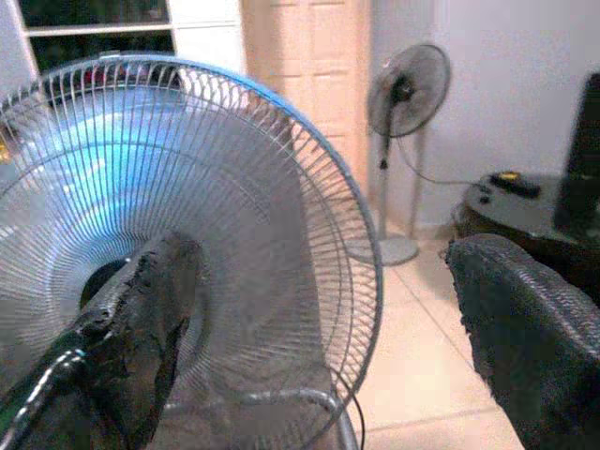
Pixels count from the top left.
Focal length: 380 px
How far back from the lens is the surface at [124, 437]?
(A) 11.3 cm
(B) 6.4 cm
(B) 6.4 cm
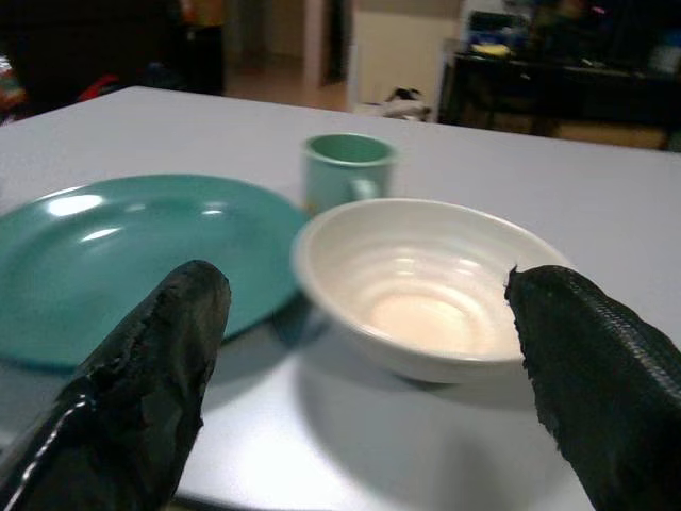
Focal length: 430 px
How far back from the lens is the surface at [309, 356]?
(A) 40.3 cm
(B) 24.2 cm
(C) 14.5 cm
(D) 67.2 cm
(B) 24.2 cm
